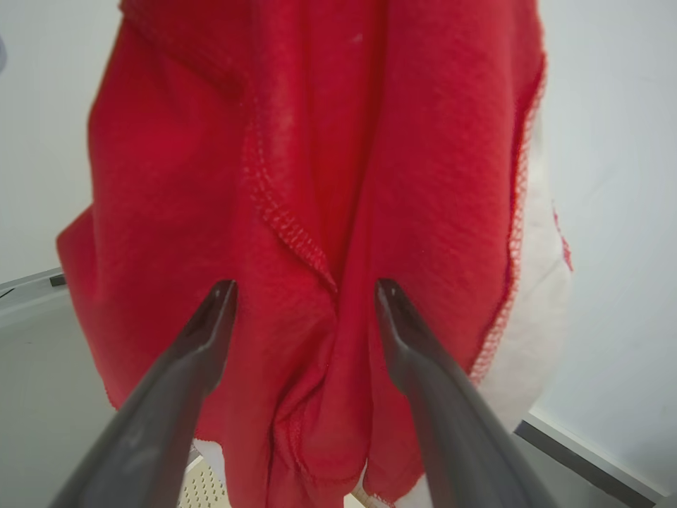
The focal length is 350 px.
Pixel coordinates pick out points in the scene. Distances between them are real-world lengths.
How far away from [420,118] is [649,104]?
503 millimetres

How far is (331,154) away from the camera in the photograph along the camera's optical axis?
0.11 m

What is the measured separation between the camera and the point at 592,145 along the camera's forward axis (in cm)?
47.1

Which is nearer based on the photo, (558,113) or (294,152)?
(294,152)

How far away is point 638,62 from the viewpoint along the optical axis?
0.42 meters

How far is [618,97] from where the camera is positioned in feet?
1.45

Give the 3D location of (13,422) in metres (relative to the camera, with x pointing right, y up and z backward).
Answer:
(-0.560, -0.289, -0.513)

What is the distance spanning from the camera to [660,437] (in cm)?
49.0

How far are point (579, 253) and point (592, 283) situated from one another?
0.05m

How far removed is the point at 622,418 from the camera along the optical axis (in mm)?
519

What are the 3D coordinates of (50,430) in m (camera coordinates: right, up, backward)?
(-0.495, -0.301, -0.520)

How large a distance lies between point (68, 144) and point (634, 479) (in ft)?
3.85

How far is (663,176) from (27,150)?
100.7 centimetres

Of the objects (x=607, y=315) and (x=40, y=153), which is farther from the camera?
(x=40, y=153)

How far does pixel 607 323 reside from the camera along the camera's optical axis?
1.664 ft

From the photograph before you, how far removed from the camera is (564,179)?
19.69 inches

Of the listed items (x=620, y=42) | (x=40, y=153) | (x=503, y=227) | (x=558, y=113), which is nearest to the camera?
(x=503, y=227)

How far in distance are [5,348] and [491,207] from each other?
96.0cm

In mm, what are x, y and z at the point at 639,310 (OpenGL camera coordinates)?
(422, -79, -478)

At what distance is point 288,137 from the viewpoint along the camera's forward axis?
99mm

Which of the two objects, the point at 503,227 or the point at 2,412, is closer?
the point at 503,227

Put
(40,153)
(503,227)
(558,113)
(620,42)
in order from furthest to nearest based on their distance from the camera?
(40,153) → (558,113) → (620,42) → (503,227)

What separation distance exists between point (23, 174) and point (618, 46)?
3.163 feet
